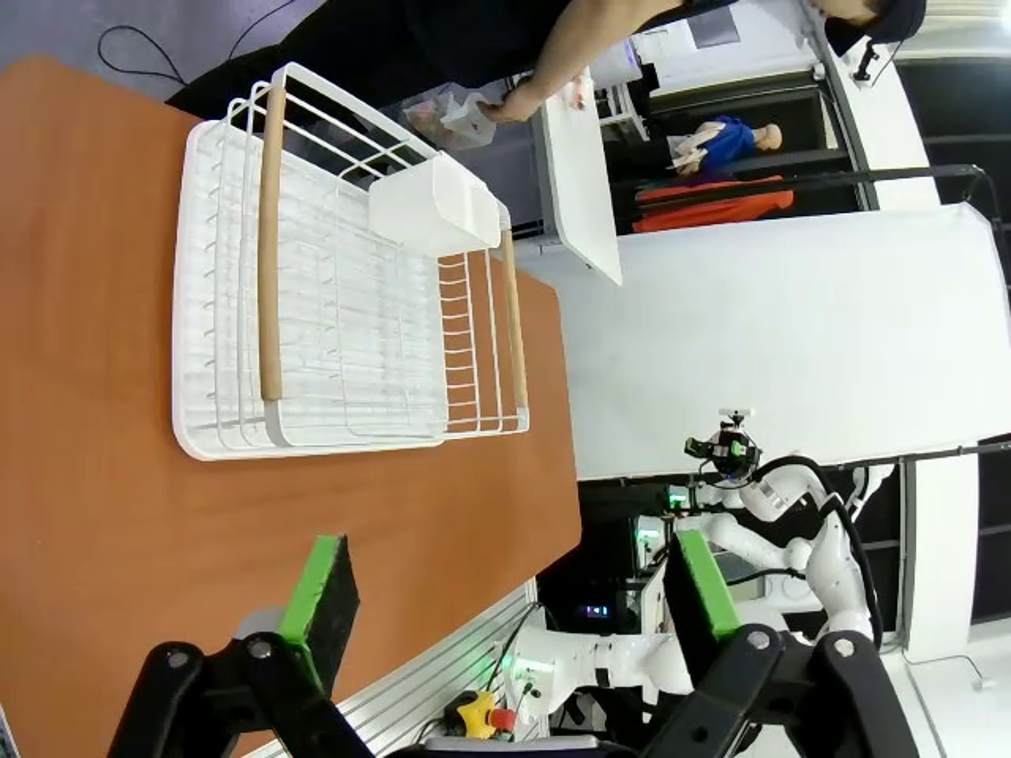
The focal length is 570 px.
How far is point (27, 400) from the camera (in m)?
0.296
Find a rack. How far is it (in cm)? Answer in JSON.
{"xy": [340, 285], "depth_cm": 62.4}
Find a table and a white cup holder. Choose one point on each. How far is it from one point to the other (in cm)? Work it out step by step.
Table: pixel (95, 476), depth ≈ 34.1 cm
White cup holder: pixel (436, 206), depth ≈ 58.9 cm
Gap in the image plane ≈ 34.4 cm
Depth gap = 58.9 - 34.1 = 24.8 cm
Straight-line distance = √(gap in the image plane² + depth gap²) = √(34.4² + 24.8²) = 42.4 cm
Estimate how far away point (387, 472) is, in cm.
66.6
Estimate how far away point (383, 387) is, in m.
0.674
